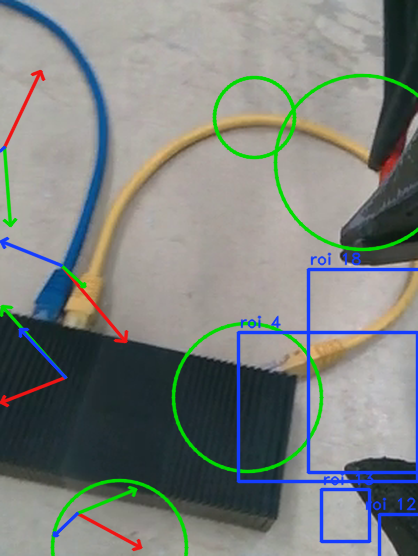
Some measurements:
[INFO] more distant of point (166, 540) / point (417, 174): point (166, 540)
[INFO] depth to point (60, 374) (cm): 26
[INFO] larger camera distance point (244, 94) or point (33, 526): point (244, 94)
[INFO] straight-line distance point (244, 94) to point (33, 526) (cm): 29
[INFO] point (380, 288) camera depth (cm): 33
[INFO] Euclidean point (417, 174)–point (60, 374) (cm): 20
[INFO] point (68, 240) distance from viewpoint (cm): 33
